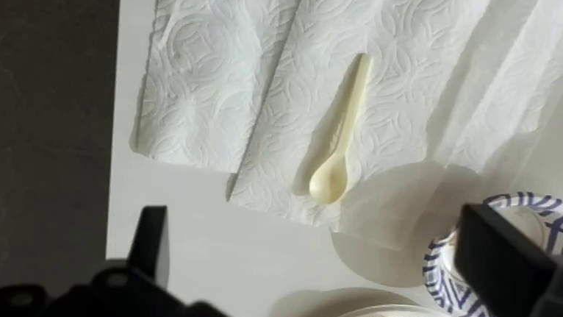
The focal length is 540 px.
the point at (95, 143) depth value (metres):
1.294
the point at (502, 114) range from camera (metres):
0.504
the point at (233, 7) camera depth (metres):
0.448
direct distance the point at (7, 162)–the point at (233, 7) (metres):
1.071
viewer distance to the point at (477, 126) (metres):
0.507
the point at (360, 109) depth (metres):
0.493
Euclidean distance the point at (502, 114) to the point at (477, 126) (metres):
0.023
